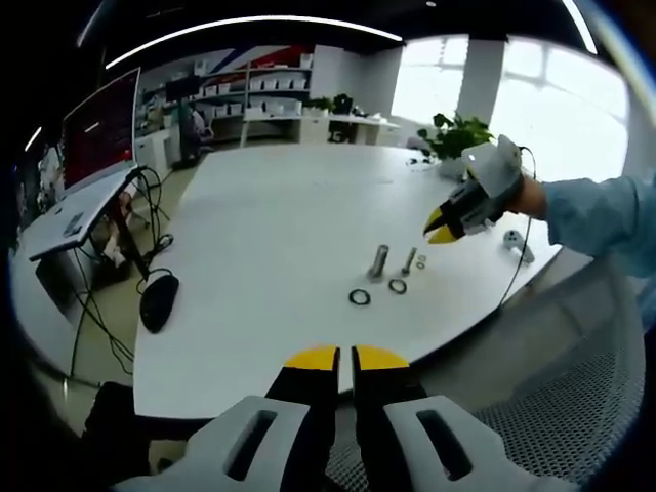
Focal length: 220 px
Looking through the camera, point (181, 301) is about 29 cm away.
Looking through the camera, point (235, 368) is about 23 cm away.
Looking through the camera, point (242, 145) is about 282 cm away.
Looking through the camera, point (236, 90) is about 355 cm away.
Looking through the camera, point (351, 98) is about 286 cm away.
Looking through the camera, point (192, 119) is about 267 cm away.
